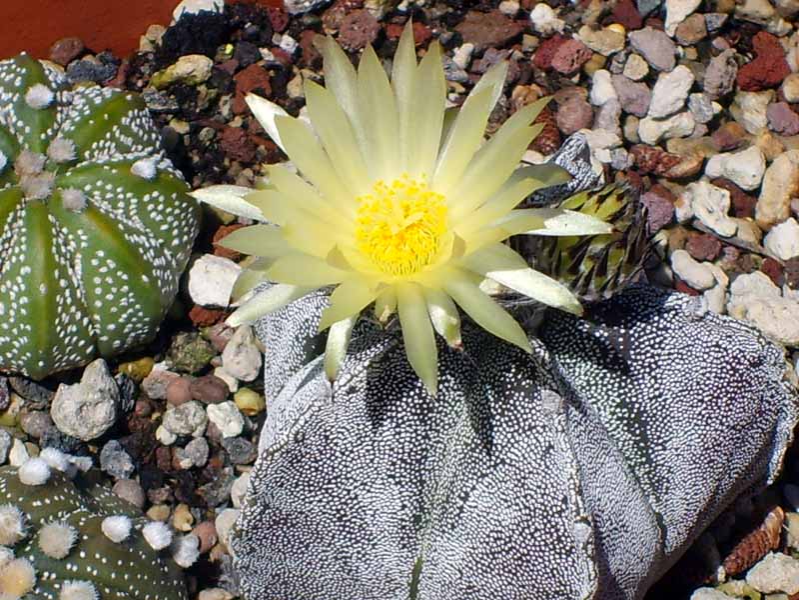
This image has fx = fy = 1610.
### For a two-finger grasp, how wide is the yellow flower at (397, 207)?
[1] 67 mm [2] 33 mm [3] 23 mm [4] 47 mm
4

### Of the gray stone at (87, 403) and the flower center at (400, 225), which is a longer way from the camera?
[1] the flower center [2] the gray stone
2

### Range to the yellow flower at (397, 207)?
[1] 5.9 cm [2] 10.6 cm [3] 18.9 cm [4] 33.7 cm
3

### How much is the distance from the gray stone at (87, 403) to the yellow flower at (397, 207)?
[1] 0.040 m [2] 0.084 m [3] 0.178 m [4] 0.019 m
2

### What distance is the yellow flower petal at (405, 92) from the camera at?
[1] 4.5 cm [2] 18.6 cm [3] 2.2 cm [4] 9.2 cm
2

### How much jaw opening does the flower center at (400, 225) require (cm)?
1.2 cm

